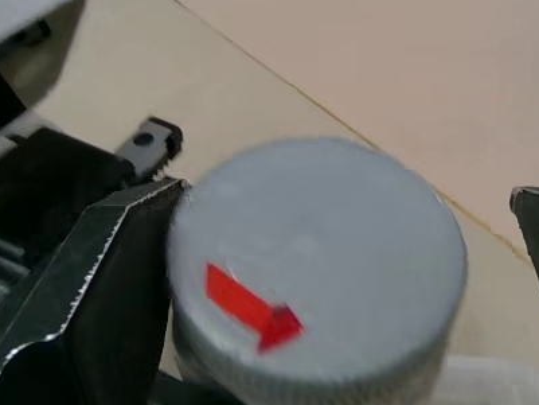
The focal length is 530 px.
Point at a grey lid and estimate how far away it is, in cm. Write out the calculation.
Position in the image: (328, 229)
Edges: (173, 285), (466, 259)
Apparent size = sqrt((466 - 173)**2 + (285 - 259)**2) = 294 px
Physical size ~ 4.7 cm
Distance = focal length * physical size / apparent size = 530 * 4.7 / 294 = 8.5 cm
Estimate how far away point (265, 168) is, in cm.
9.8
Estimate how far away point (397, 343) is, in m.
0.076
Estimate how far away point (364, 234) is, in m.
0.089
